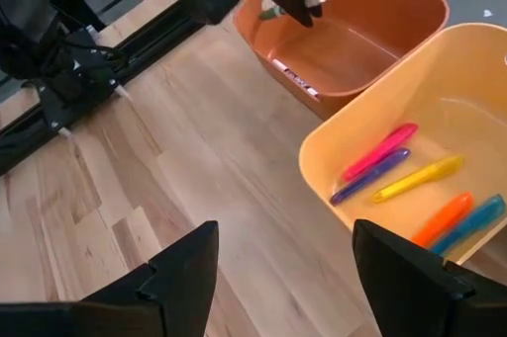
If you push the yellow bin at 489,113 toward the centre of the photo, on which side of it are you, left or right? Right
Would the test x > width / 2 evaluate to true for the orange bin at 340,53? Yes
